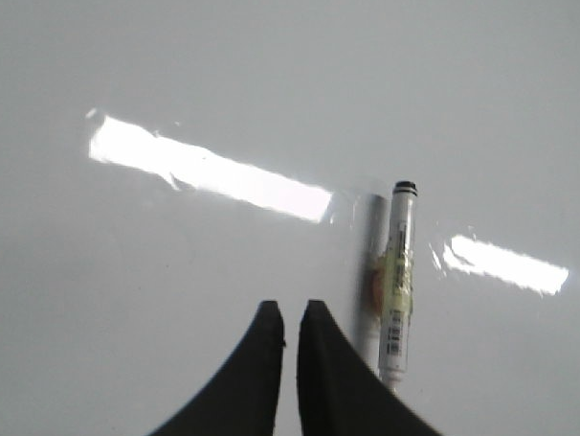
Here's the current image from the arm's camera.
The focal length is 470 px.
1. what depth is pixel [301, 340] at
10.4 centimetres.
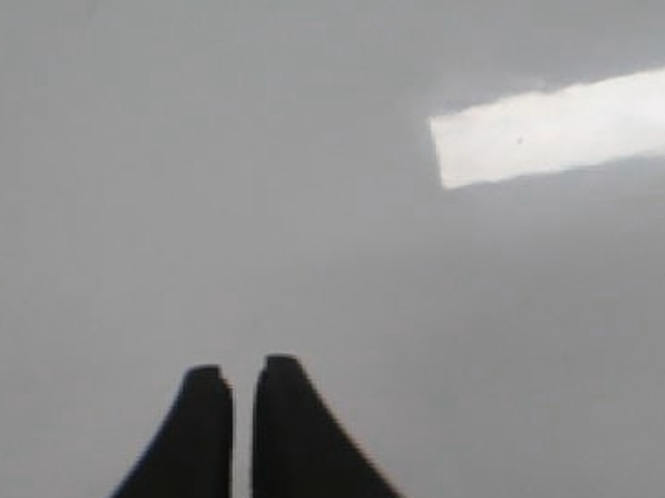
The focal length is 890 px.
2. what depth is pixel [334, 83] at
28.9 centimetres.
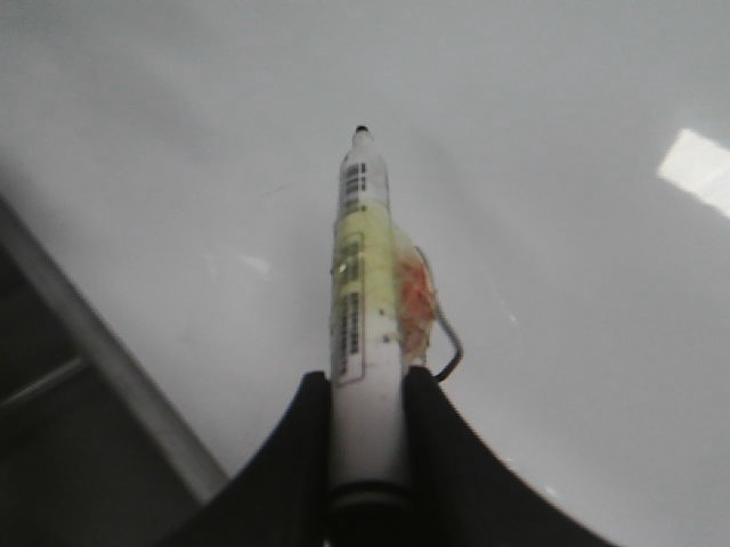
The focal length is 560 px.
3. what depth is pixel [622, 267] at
23.8 centimetres.
